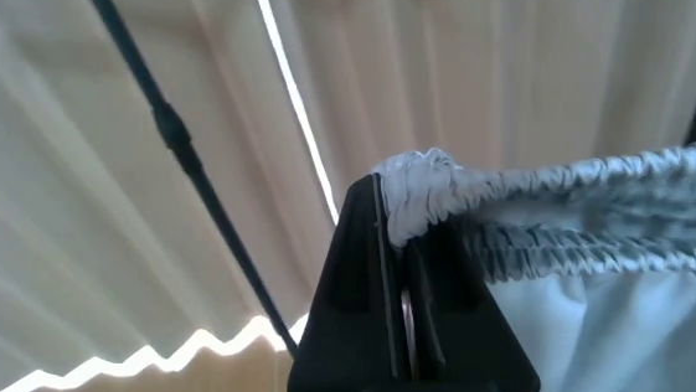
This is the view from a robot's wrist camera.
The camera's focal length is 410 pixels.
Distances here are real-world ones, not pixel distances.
### dist the spot at column 536, row 34 to the spot at column 134, row 32? Round it. Tell me briefly.
That's roughly 69 centimeters.

### Can you tell how far the spot at column 536, row 34 is from the camera? Round it. Tell me briefly.
Maybe 73 centimeters.

### Now find how far the spot at column 71, row 106 is from the spot at column 72, row 190. Round it. Tell me briefly.
Roughly 20 centimeters.

### how far between the spot at column 5, row 190 and the spot at column 245, row 124
Round it. Tell me briefly.
Around 49 centimeters, point to point.

### Quick one: the spot at column 134, row 32 nearer the lens than the spot at column 245, row 124? Yes or no?
Yes

### Which has the lower depth value, the spot at column 72, row 190 or the spot at column 71, row 106? Tell me briefly.
The closer one is the spot at column 71, row 106.

### What is the depth value of the spot at column 5, row 190? Round it. Tell me briefly.
That's 80 centimeters.

### From the camera, how far is the spot at column 200, row 261? Round it. Tell me briefly.
98 centimeters from the camera.

